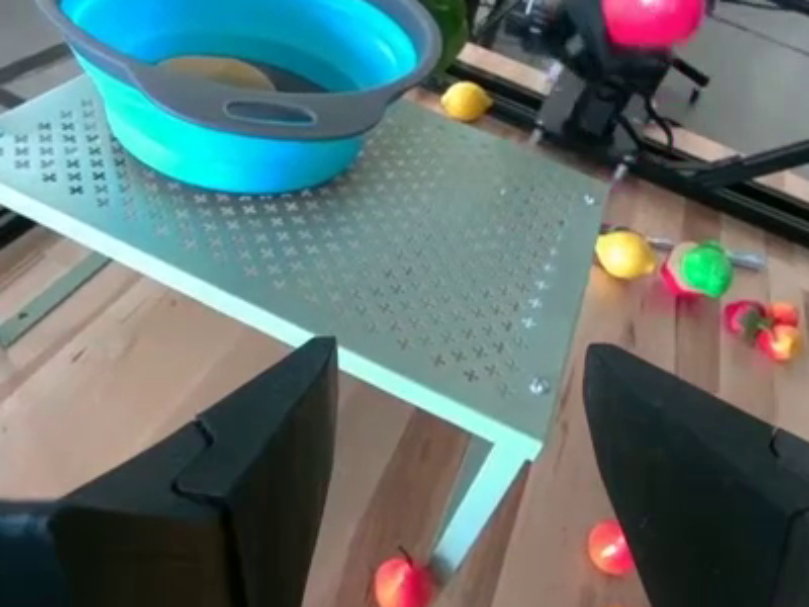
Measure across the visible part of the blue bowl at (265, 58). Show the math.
Physical span ≈ 16.5 cm
Endpoints: (77, 58), (435, 58)
Apparent span = 435 - 77 = 358 px
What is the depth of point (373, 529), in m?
0.39
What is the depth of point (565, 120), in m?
0.76
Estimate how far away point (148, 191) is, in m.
0.33
